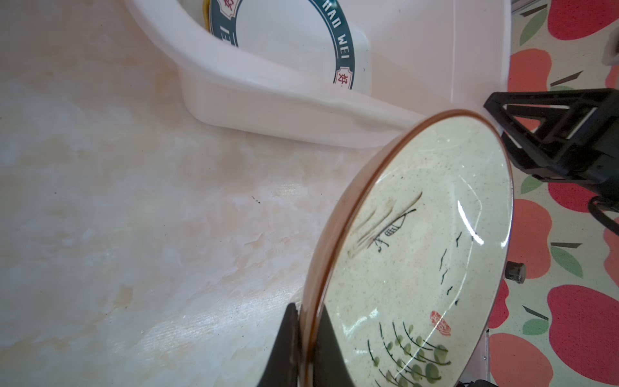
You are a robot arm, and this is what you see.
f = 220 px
Please report the distance between the lens and point x=437, y=355. [cm] Leave out the unit.
16

Seen from the camera, which is farther off, point x=486, y=292 or point x=128, y=126?
point x=128, y=126

Is it the case that point x=345, y=309 lies farther from the camera than point x=228, y=227?
no

Estimate how far from the lens point x=122, y=357 is. [cm] Leave out the unit.
21

Estimate how far from the lens point x=181, y=220 is. [cm] Leave out the unit.
24

Q: distance between point x=486, y=292 and point x=437, y=355 (cm)? Leave out the unit.
6

